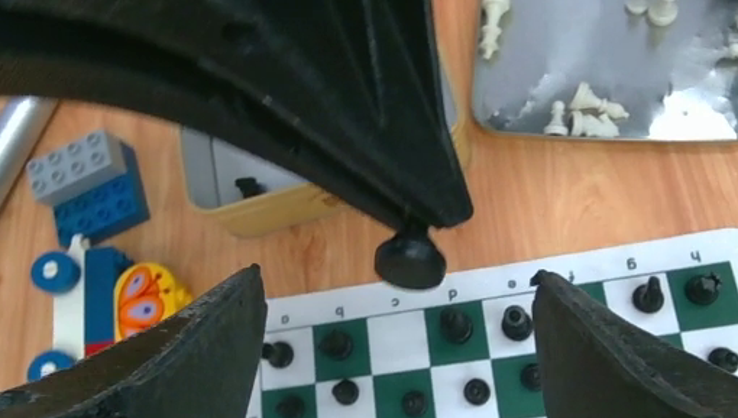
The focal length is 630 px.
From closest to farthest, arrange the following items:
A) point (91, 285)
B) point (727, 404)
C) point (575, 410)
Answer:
point (727, 404) → point (575, 410) → point (91, 285)

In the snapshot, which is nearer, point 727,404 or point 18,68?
point 727,404

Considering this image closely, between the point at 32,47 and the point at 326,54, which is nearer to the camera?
the point at 32,47

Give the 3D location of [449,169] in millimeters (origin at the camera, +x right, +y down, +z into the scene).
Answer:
(22, -11, 171)

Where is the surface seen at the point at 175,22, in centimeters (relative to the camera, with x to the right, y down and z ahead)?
(-3.7, -3.6, 12.4)

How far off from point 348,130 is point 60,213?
0.388 meters

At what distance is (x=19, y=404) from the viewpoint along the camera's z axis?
0.075 meters

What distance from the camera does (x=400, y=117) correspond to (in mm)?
163

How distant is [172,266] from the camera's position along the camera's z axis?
453mm

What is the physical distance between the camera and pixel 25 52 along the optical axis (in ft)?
0.415

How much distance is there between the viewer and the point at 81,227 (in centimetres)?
45.6

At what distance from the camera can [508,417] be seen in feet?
1.188

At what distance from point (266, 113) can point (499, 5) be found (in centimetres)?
32.8

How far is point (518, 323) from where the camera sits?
1.219ft

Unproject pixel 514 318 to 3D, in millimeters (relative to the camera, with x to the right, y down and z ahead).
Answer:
(88, 67, 375)

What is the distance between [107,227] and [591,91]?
349 millimetres

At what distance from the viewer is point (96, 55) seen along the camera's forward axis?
13.4 centimetres

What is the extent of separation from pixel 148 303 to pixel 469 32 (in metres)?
0.290

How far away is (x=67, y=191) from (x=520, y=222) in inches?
12.57

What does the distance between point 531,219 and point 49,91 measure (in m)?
0.313

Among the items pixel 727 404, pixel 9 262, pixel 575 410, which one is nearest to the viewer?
pixel 727 404

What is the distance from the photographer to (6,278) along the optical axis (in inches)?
19.15

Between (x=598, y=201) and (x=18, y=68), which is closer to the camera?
(x=18, y=68)
